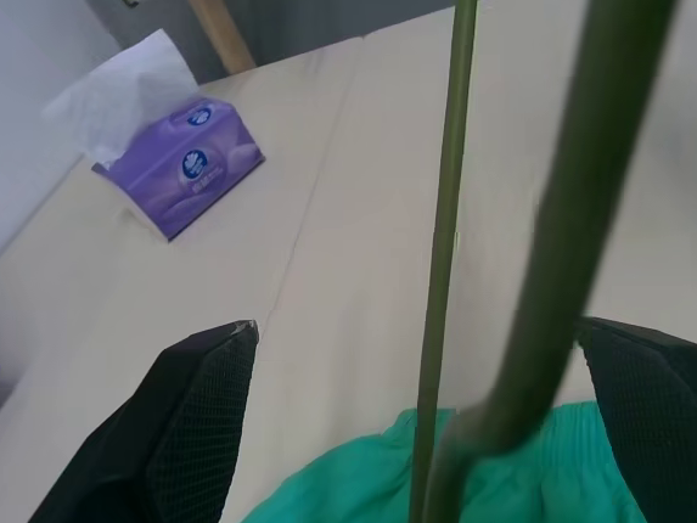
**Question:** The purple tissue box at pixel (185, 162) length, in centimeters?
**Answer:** 11.5 cm

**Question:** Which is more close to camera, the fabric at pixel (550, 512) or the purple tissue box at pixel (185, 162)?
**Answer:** the fabric

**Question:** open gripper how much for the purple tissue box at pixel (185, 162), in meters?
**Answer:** 0.079 m

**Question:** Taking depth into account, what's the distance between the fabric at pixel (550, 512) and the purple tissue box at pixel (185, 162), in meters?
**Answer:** 0.363 m

